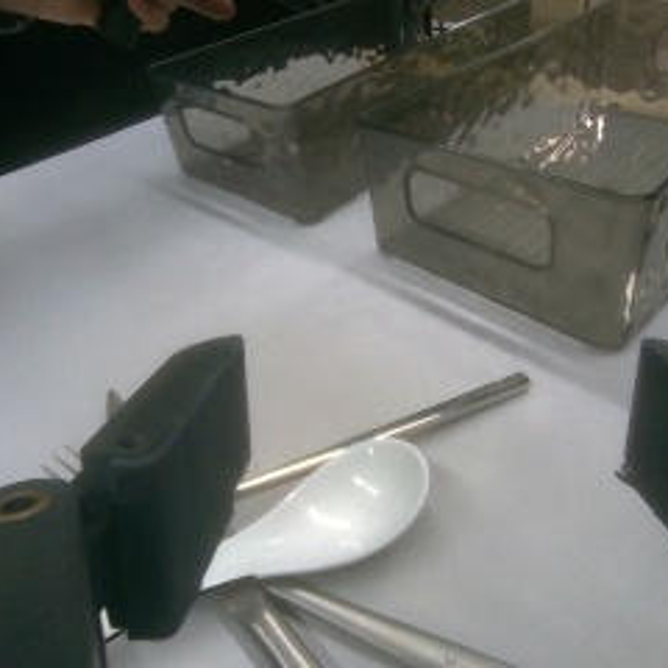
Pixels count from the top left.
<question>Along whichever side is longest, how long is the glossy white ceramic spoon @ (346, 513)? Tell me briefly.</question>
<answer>close to 6.8 cm</answer>
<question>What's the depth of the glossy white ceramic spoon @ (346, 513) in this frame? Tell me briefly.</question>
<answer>21.8 cm, roughly.</answer>
